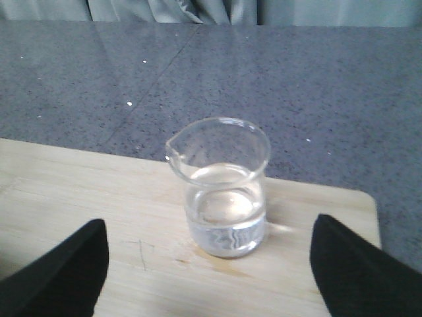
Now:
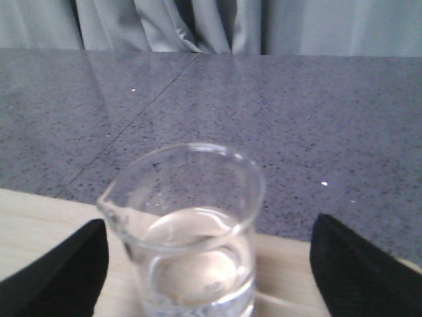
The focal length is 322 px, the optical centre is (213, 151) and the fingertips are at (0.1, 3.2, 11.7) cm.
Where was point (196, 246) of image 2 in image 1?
[225, 187]
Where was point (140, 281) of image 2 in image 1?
[188, 207]
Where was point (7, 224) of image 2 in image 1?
[70, 172]
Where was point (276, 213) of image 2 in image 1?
[270, 163]
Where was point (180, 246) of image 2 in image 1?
[215, 186]
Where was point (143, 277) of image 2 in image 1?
[189, 204]
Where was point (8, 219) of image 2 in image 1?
[69, 168]
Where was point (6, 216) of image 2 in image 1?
[67, 167]
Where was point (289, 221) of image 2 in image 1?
[280, 168]
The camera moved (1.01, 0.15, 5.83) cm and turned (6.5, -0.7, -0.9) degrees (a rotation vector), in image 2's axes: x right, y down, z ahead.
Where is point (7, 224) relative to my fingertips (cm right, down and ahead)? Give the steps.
Match in image 1: (70, 172)
Lens distortion: small
Without the rotation = (70, 172) rotated by (-6.5, 0.7, 0.9) degrees = (72, 207)
Disparity in x = 72 - 7 = 65 px
Pixels from centre = 72 - 213 = -141 px
Depth = (focal length * move right - pixels from centre * move ahead) / disparity = (322 * 1.01 - (-141) * 5.83) / 65 = (325.22 - (-822.03)) / 65 = 1147.25 / 65 = 17.6 cm
Right of the camera = (x - centre x) * depth / focal length = (7 - 213) * 17.6 / 322 = -11.3 cm
Down from the camera = (y - centre y) * depth / focal length = (224 - 151) * 17.6 / 322 = 4.0 cm
From the fingertips = (right, down, depth) - fingertips = (-11.3, 4.0, 17.6) - (0.1, 3.2, 11.7) = (-11.4, 0.8, 5.9) cm
Would closing now pinch that exact spot? no
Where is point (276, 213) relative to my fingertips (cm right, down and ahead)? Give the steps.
Match in image 1: (270, 163)
Lens distortion: small
Without the rotation = (270, 163) rotated by (-6.5, 0.7, 0.9) degrees = (274, 201)
Disparity in y = 201 - 213 = -12 px
Pixels from centre = 201 - 151 = 50 px
Depth = (focal length * move down - pixels from centre * move ahead) / disparity = (322 * 0.15 - 50 * 5.83) / (-12) = (48.3 - 291.5) / (-12) = -243.2 / (-12) = 20.3 cm
Right of the camera = (x - centre x) * depth / focal length = (276 - 213) * 20.3 / 322 = 4.0 cm
Down from the camera = (y - centre y) * depth / focal length = (213 - 151) * 20.3 / 322 = 3.9 cm
From the fingertips = (right, down, depth) - fingertips = (4.0, 3.9, 20.3) - (0.1, 3.2, 11.7) = (3.9, 0.7, 8.6) cm
Would closing now pinch that exact spot? no
